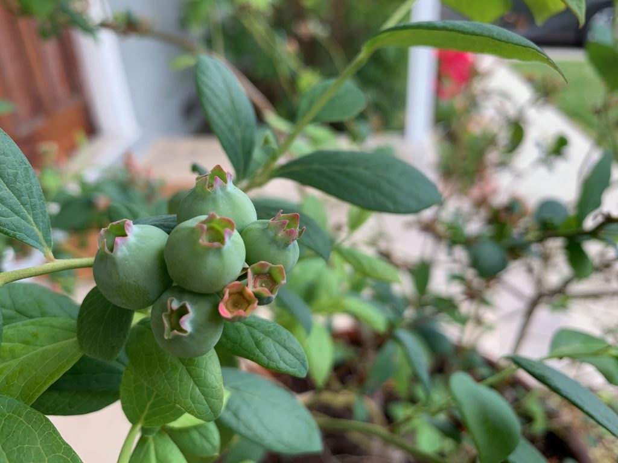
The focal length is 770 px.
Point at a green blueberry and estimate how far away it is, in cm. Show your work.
Pixel: (131, 264)
Endpoints: (127, 219), (134, 310)
Size in pixels = sqrt((134 - 127)**2 + (310 - 219)**2) = 91 px
Real size ~ 1.3 cm
Depth = focal length * real size / size in pixels = 770 * 1.3 / 91 = 11.0 cm
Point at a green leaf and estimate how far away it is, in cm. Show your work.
Pixel: (461, 40)
Endpoints: (374, 35), (561, 71)
Size in pixels = sqrt((561 - 374)**2 + (71 - 35)**2) = 190 px
Real size ~ 3.5 cm
Depth = focal length * real size / size in pixels = 770 * 3.5 / 190 = 14.2 cm
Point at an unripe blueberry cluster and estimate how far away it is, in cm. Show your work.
Pixel: (198, 263)
Endpoints: (105, 297), (302, 228)
Size in pixels = sqrt((302 - 105)**2 + (297 - 228)**2) = 209 px
Real size ~ 3.0 cm
Depth = focal length * real size / size in pixels = 770 * 3.0 / 209 = 11.1 cm
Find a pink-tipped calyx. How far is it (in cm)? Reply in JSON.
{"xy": [265, 280], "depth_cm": 11.2}
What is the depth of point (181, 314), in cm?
11.1
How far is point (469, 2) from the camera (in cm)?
19.8
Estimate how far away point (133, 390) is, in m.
0.14
